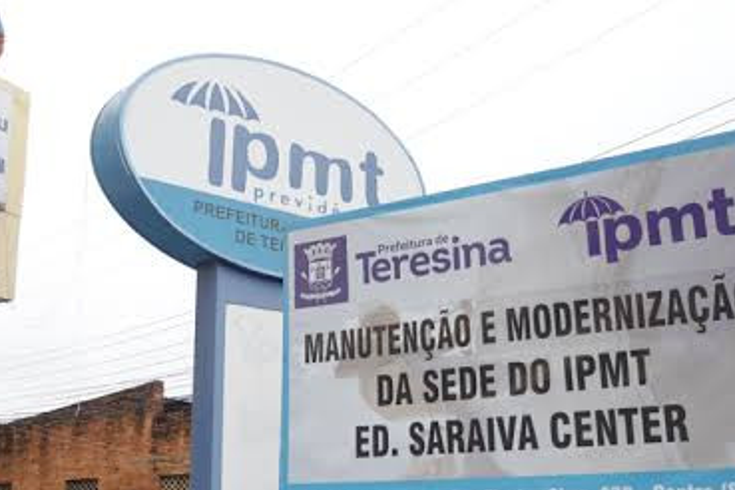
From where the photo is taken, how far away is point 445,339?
16.2ft

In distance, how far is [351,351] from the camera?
17.3ft

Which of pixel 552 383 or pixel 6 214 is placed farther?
pixel 6 214

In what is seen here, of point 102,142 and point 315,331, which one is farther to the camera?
point 102,142

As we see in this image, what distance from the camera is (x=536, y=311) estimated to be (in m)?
4.71

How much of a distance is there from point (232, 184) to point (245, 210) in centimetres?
25

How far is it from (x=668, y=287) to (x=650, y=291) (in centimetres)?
8

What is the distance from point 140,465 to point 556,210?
21182 mm

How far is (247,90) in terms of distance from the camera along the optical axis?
29.8 ft

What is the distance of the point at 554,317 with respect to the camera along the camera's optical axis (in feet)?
15.3

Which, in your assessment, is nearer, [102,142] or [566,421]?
[566,421]

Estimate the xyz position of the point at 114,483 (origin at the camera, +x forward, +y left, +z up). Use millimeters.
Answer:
(24765, 6067, -5707)

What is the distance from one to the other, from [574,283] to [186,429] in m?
20.1

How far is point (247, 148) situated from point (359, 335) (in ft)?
13.3

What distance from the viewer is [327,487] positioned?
5164 mm

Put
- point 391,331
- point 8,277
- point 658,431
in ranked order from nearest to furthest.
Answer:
point 658,431 < point 391,331 < point 8,277

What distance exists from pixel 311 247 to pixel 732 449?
2.36 metres

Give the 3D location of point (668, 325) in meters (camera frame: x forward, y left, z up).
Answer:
(4.36, -1.24, -0.33)

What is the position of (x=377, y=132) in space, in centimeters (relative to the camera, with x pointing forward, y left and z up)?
(1003, -9, 108)

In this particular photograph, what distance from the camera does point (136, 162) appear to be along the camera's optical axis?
816cm

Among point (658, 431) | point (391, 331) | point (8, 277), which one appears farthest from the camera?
point (8, 277)

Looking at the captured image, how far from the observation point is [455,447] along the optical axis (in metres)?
4.77

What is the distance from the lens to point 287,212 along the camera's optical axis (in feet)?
29.8
